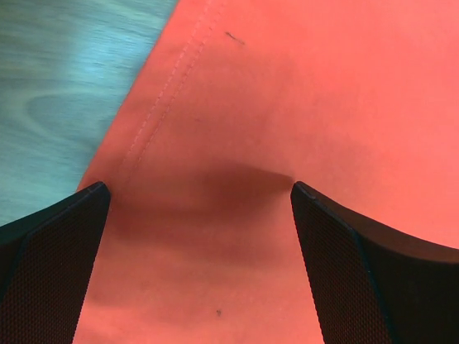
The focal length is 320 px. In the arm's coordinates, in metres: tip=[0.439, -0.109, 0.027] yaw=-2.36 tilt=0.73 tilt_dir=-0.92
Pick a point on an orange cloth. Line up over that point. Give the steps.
Orange cloth: at (314, 66)
Going straight down, the gripper lands at: (195, 184)
Gap right in the picture ≈ 0.058 m
Gap up in the picture ≈ 0.057 m
Picture right, in the arm's axes = (cos(yaw), sin(yaw)) = (cos(-2.36), sin(-2.36)) = (-0.710, -0.704)
Picture up, in the arm's axes = (-sin(yaw), cos(yaw)) = (0.704, -0.710)
Move = gap right · picture right + gap up · picture up = 0.058 · (-0.710, -0.704) + 0.057 · (0.704, -0.710) = (-0.001, -0.081) m
Target = tip + move = (0.439, -0.109) + (-0.001, -0.081) = (0.438, -0.190) m
Length of the move = √((-0.001)² + (-0.081)²) = 0.081 m
Already lined up (within 0.02 m)? 0.081 ≥ 0.02, so no
